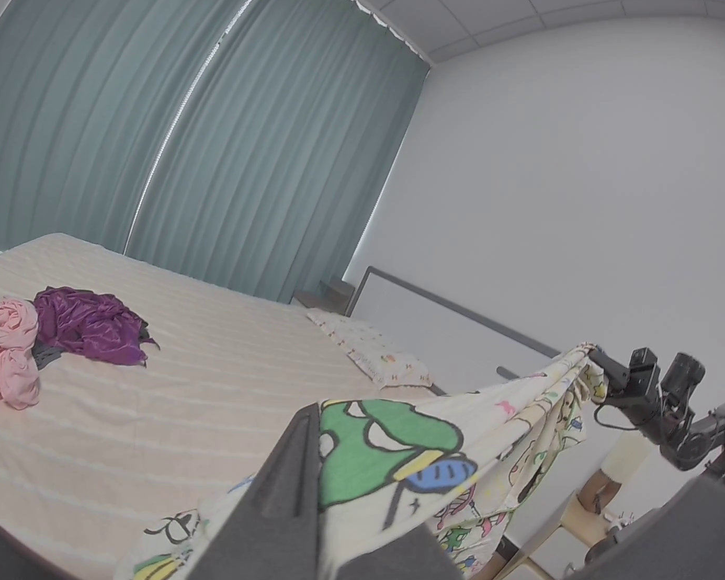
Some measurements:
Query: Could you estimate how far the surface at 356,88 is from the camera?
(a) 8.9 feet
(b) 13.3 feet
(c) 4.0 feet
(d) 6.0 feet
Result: d
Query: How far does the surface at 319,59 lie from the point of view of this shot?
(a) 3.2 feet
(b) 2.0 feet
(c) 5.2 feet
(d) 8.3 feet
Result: c
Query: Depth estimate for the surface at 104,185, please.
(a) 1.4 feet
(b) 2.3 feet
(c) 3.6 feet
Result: c
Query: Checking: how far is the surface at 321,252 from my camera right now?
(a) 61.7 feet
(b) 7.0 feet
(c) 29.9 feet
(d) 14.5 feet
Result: b
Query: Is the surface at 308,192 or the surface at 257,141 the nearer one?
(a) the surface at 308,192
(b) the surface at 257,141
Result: b
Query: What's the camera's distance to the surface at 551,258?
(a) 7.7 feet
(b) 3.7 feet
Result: b
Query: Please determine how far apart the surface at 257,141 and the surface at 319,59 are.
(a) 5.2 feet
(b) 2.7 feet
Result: b
